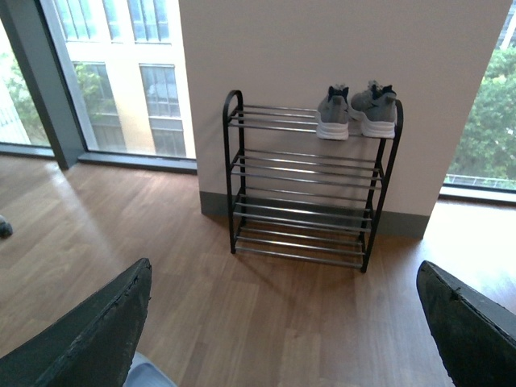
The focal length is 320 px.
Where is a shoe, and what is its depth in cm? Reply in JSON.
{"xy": [373, 108], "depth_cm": 82.1}
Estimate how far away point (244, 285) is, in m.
1.033
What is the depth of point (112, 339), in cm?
7.8
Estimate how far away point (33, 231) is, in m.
1.274
